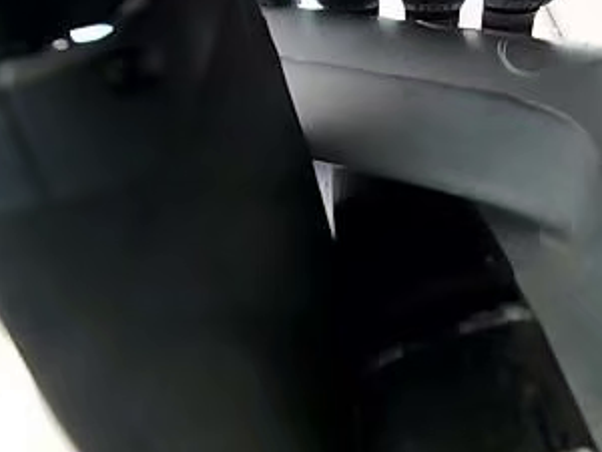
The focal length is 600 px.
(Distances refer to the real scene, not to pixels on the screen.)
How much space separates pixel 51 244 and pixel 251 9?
28 mm

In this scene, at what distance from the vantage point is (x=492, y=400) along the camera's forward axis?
0.202 ft

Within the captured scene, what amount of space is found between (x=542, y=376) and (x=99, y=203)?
4.6 centimetres

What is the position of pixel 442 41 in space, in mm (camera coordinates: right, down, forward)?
(20, -27, 83)

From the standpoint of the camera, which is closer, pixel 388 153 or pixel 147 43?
pixel 147 43

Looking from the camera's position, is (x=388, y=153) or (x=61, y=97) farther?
(x=388, y=153)

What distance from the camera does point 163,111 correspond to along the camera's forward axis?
0.171 ft

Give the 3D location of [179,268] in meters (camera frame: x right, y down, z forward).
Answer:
(-0.011, 0.004, 0.059)

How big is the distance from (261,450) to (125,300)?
24 mm

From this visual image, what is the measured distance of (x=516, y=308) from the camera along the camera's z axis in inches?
2.60

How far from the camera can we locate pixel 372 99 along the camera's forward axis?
7.5cm

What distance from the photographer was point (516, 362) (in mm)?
63

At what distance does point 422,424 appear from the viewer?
6.3cm

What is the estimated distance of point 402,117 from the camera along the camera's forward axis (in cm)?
7.3

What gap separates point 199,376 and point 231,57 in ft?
0.106

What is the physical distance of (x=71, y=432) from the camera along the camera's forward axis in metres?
0.069

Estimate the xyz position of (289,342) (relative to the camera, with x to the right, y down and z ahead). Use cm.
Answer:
(-0.1, 1.2, 6.7)

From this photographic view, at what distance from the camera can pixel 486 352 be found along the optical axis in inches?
2.52

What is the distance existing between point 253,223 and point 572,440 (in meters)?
0.037
